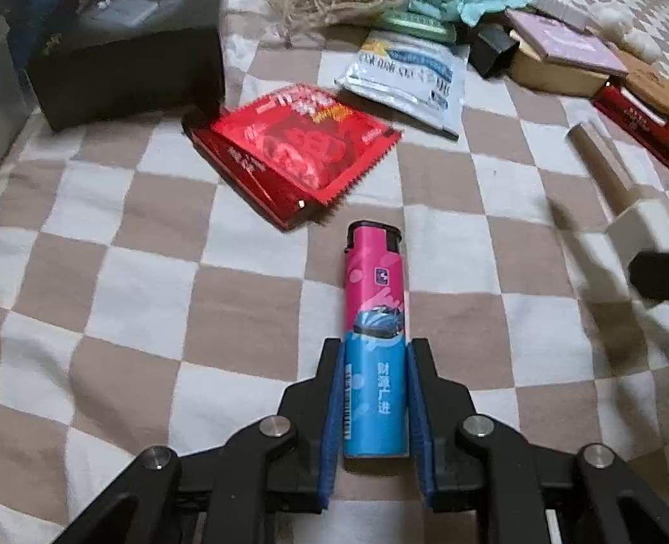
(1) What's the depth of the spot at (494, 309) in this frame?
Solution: 5.7 in
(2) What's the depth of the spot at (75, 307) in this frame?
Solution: 5.0 in
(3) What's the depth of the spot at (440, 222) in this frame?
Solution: 6.3 in
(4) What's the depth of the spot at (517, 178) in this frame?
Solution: 7.0 in
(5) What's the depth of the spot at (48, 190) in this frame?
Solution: 5.7 in
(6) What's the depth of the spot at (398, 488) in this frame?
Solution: 4.4 in
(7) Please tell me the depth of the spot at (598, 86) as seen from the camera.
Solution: 8.3 in
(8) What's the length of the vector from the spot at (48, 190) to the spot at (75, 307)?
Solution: 2.5 in
